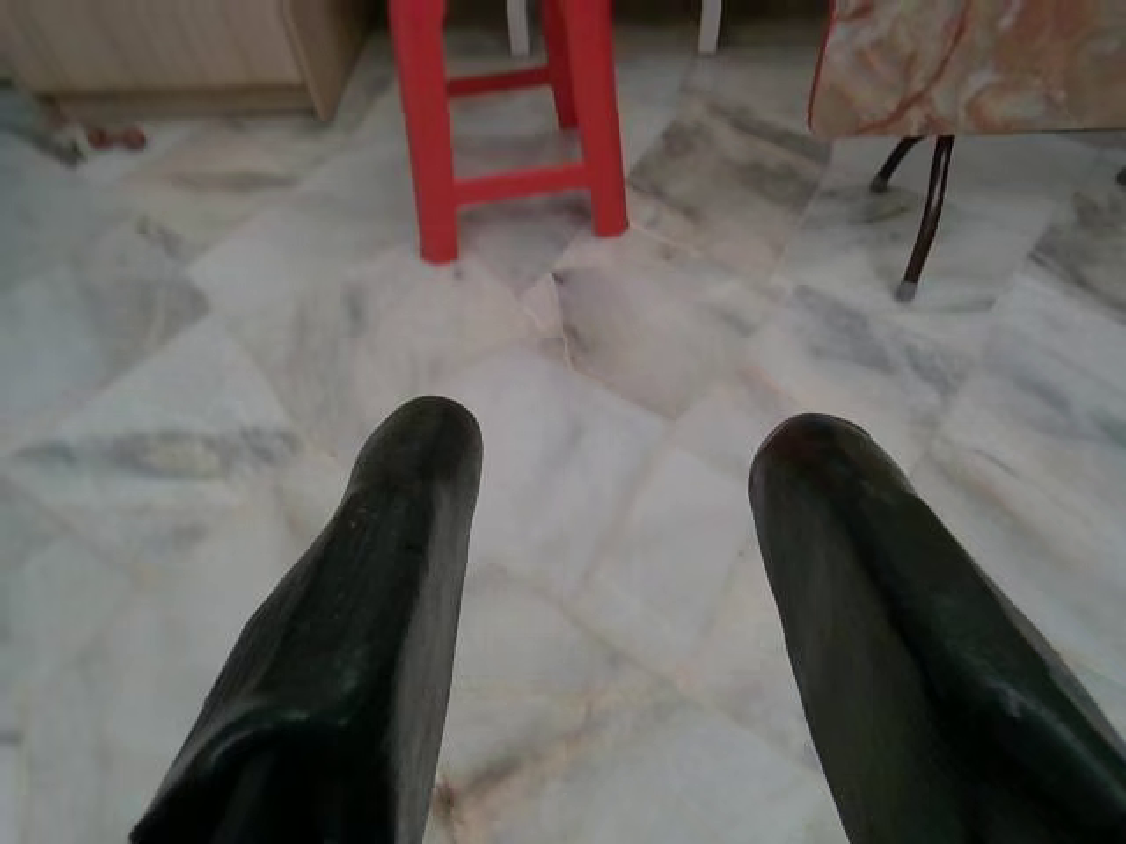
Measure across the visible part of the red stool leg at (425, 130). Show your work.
Physical size ≈ 6.0 cm
Endpoints: (407, 132), (451, 129)
Size in pixels = sqrt((451 - 407)^2 + (132 - 129)^2) = 44 px
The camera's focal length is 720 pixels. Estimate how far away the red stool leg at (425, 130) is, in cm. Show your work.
Depth = focal length * physical size / size in pixels = 720 * 6.0 / 44 = 98.2 cm
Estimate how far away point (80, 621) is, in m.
0.817
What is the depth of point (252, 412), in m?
0.978
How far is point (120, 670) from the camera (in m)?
0.782
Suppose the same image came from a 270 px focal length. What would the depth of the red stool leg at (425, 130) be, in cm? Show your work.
Depth = focal length * physical size / size in pixels = 270 * 6.0 / 44 = 36.8 cm
